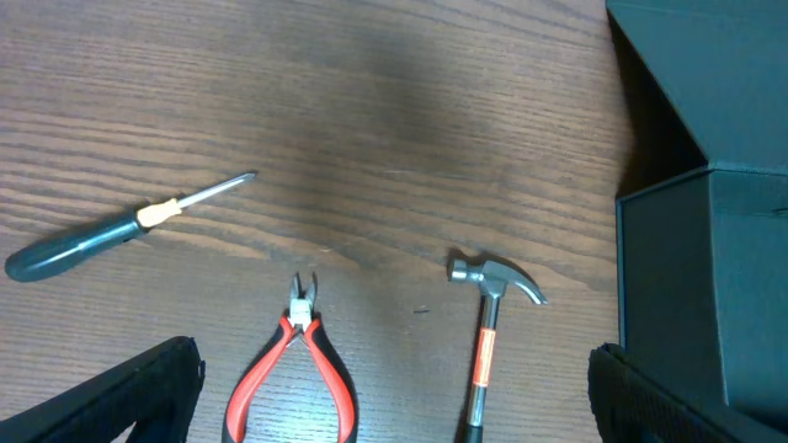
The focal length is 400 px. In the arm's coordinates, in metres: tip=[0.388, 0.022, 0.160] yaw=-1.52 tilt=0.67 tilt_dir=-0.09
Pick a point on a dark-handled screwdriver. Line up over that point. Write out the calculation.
Dark-handled screwdriver: pixel (56, 254)
Where the gripper would land: (366, 327)
Error right in the picture ≈ -0.185 m
Error up in the picture ≈ 0.041 m
Picture right, in the arm's axes = (cos(yaw), sin(yaw)) = (cos(-1.52), sin(-1.52)) = (0.051, -0.999)
Picture up, in the arm's axes = (-sin(yaw), cos(yaw)) = (0.999, 0.051)
Move = error right × picture right + error up × picture up = -0.185 × (0.051, -0.999) + 0.041 × (0.999, 0.051) = (0.032, 0.187) m
Goal = tip + move = (0.388, 0.022) + (0.032, 0.187) = (0.420, 0.209) m
Length of the move = √(0.032² + 0.187²) = 0.190 m
Lined up before the move (within 0.02 m)? 0.190 ≥ 0.02, so no
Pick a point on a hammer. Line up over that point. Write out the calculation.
Hammer: pixel (490, 275)
Where the gripper would land: (366, 327)
Error right in the picture ≈ 0.081 m
Error up in the picture ≈ 0.034 m
Picture right, in the arm's axes = (cos(yaw), sin(yaw)) = (cos(-1.52), sin(-1.52)) = (0.051, -0.999)
Picture up, in the arm's axes = (-sin(yaw), cos(yaw)) = (0.999, 0.051)
Move = error right × picture right + error up × picture up = 0.081 × (0.051, -0.999) + 0.034 × (0.999, 0.051) = (0.038, -0.079) m
Goal = tip + move = (0.388, 0.022) + (0.038, -0.079) = (0.426, -0.057) m
Length of the move = √(0.038² + (-0.079)²) = 0.088 m
Lined up before the move (within 0.02 m)? 0.088 ≥ 0.02, so no
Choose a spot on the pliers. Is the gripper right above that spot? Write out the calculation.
Pliers: pixel (299, 321)
Where the gripper would land: (366, 327)
Error right in the picture ≈ -0.042 m
Error up in the picture ≈ 0.004 m
Picture right, in the arm's axes = (cos(yaw), sin(yaw)) = (cos(-1.52), sin(-1.52)) = (0.051, -0.999)
Picture up, in the arm's axes = (-sin(yaw), cos(yaw)) = (0.999, 0.051)
Move = error right × picture right + error up × picture up = -0.042 × (0.051, -0.999) + 0.004 × (0.999, 0.051) = (0.002, 0.042) m
Goal = tip + move = (0.388, 0.022) + (0.002, 0.042) = (0.390, 0.064) m
Length of the move = √(0.002² + 0.042²) = 0.042 m
Lined up (within 0.02 m)? 0.042 ≥ 0.02, so no
